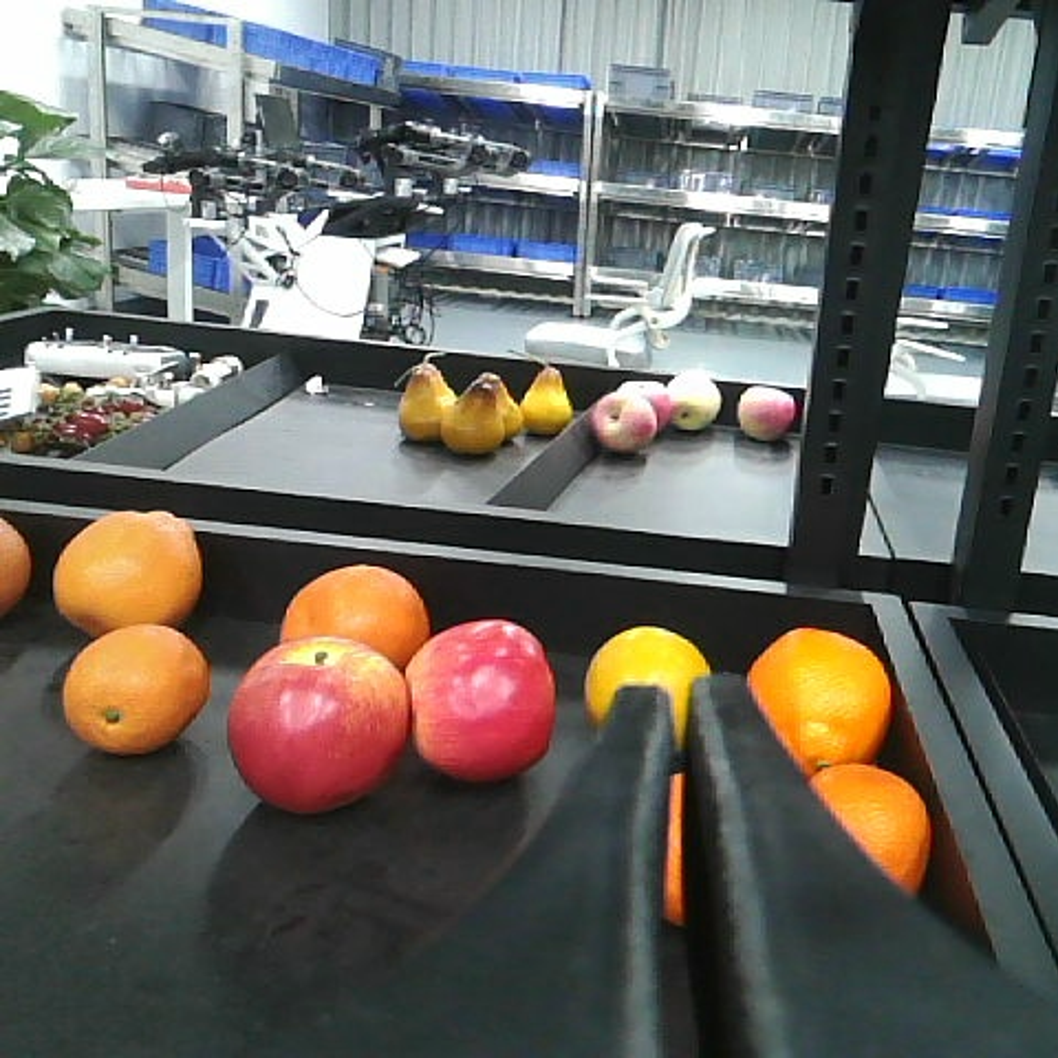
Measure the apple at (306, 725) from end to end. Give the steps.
True size ≈ 9.2 cm
Edges: (228, 725), (408, 725)
Apparent size = 408 - 228 = 180 px
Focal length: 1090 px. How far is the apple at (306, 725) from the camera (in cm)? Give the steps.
Depth = focal length × true size / apparent size = 1090 × 9.2 / 180 = 55.7 cm
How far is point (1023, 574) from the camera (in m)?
0.89
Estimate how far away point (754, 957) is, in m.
0.07
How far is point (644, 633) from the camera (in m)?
0.69
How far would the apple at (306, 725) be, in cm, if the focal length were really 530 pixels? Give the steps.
Depth = focal length × true size / apparent size = 530 × 9.2 / 180 = 27.1 cm
